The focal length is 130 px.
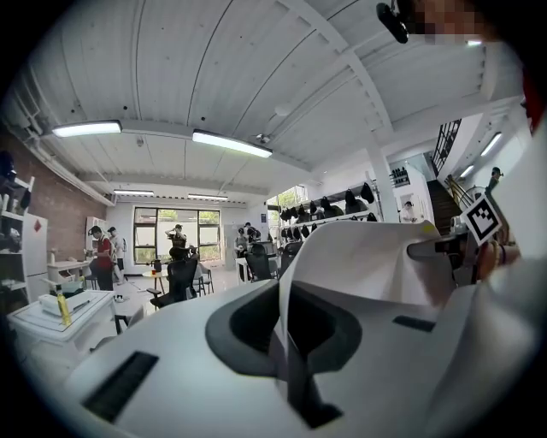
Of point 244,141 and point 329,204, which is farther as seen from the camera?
point 329,204

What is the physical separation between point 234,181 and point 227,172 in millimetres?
556

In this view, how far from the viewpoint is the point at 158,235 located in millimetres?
3682

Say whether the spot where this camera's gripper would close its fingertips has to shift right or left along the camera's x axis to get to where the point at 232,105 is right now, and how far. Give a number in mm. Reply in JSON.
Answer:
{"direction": "left", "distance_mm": 565}

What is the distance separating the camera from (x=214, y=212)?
4.555 meters

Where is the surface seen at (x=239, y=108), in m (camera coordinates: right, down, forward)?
(-0.481, -1.436, 1.371)

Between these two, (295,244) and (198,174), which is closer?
(295,244)

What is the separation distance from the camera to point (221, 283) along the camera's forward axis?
124.27 inches

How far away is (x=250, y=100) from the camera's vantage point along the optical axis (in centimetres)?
127.9

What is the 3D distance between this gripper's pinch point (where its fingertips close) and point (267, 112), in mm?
2048

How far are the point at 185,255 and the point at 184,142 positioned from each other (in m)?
1.852

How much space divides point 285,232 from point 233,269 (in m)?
2.958

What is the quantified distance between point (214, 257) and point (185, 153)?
3.604 meters

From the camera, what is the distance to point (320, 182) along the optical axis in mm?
7284

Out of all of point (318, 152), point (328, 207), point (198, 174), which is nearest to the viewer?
point (328, 207)

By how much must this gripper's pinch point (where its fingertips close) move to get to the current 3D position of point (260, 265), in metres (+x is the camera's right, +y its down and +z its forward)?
(-0.231, 0.630, 1.621)

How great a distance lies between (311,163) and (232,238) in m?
3.708

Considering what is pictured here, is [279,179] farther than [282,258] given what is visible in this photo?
Yes

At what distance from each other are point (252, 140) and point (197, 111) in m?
0.994

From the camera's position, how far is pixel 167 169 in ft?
7.774

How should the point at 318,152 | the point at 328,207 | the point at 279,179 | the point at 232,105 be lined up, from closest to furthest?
1. the point at 232,105
2. the point at 328,207
3. the point at 318,152
4. the point at 279,179

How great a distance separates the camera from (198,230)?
4.251m

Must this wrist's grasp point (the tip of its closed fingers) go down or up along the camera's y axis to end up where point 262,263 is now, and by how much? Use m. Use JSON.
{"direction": "down", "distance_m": 0.592}

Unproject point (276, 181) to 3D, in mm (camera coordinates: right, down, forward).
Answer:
(10, -1071, 3844)

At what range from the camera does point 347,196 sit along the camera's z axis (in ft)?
5.775

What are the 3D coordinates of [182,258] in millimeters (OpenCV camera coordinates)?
(-1190, 534, 1387)

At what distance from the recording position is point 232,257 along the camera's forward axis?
4.558 metres
